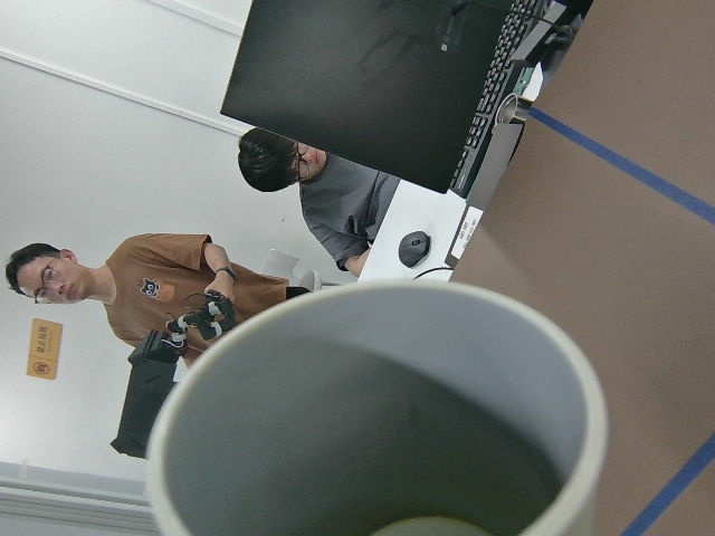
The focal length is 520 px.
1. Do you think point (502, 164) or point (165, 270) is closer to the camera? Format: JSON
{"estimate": "point (502, 164)"}
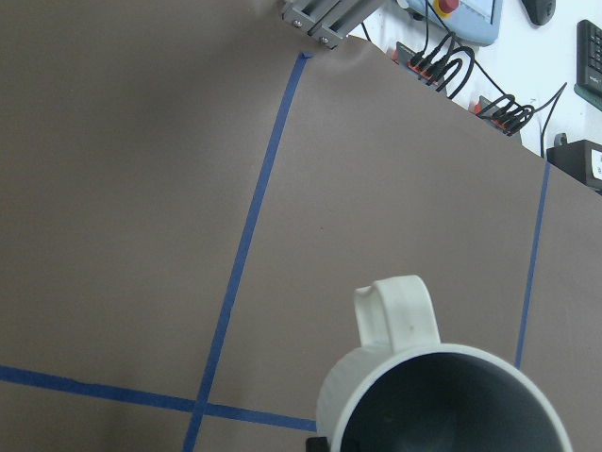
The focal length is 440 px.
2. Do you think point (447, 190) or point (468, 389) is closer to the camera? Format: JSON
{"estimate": "point (468, 389)"}
